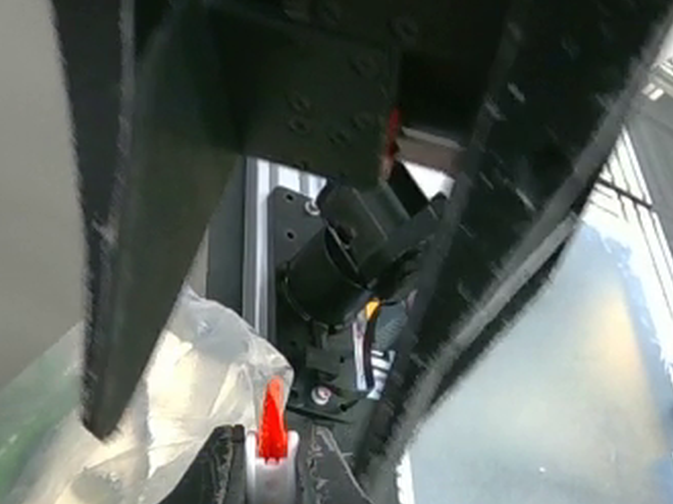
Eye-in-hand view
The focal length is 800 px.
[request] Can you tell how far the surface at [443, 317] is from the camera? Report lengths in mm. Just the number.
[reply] 137
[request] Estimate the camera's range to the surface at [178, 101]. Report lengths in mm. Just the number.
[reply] 157
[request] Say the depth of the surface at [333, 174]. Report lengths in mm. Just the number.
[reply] 197
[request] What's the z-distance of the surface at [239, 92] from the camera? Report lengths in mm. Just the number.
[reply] 182
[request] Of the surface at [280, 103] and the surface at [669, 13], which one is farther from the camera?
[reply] surface at [280, 103]
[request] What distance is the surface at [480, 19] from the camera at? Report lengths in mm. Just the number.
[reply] 143
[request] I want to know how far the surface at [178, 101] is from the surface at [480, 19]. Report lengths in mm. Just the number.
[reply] 58
